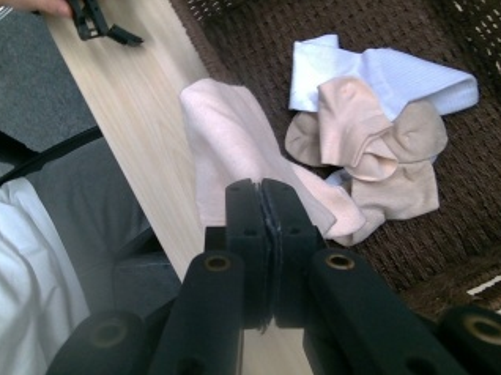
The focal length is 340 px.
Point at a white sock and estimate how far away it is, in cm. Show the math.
Position in the image: (383, 73)
Opposite edges: (292, 70), (476, 89)
Size in pixels = sqrt((476 - 292)**2 + (89 - 70)**2) = 185 px
Physical size ~ 18.3 cm
Depth = focal length * physical size / size in pixels = 340 * 18.3 / 185 = 33.6 cm
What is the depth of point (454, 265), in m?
0.35
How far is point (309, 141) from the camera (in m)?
0.38
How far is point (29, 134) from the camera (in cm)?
124.1
